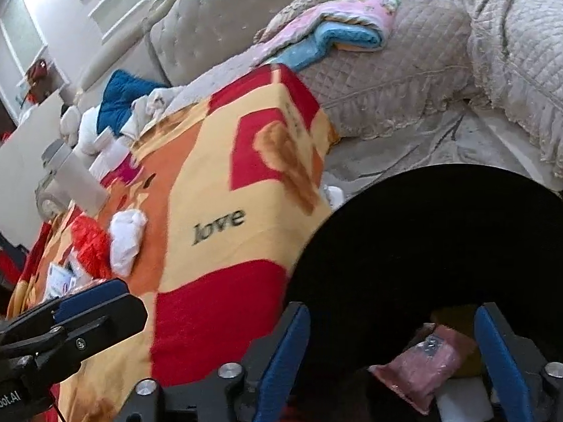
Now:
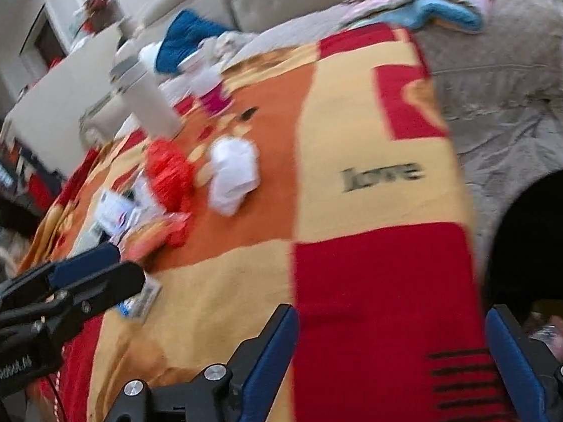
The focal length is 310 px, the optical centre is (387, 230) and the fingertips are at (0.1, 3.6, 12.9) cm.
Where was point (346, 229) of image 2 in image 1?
[189, 276]
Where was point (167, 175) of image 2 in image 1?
[86, 248]
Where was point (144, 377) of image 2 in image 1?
[85, 411]
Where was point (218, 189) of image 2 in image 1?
[114, 257]
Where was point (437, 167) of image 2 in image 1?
[257, 210]
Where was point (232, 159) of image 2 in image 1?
[120, 230]
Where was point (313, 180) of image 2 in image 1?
[174, 238]
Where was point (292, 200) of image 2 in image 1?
[161, 257]
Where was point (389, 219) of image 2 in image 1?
[216, 264]
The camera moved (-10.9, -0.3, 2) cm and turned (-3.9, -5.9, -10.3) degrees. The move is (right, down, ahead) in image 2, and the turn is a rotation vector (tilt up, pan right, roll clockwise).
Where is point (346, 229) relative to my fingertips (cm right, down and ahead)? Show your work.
Same point in image 1: (189, 276)
Lens distortion: too large to triangulate
Depth by eye ≈ 19.7 cm
Right of the camera = (x − centre x) × depth ÷ focal length = (346 − 387) × 19.7 ÷ 310 = -2.6 cm
Down from the camera = (y − centre y) × depth ÷ focal length = (229 − 230) × 19.7 ÷ 310 = -0.1 cm
Offset = (right, down, depth) − fingertips = (-2.6, -0.1, 19.7) − (0.1, 3.6, 12.9) = (-2.7, -3.7, 6.8) cm
Between the fingers? no
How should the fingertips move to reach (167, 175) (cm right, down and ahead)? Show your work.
Same point in image 1: (86, 248)
Lens distortion: too large to triangulate
Depth by eye ≈ 24.6 cm
Right of the camera ≈ -21.8 cm
Down from the camera ≈ -5.4 cm
Offset = (right, down, depth) − fingertips = (-21.8, -5.4, 24.6) − (0.1, 3.6, 12.9) = (-21.9, -9.0, 11.7) cm
Between the fingers? no
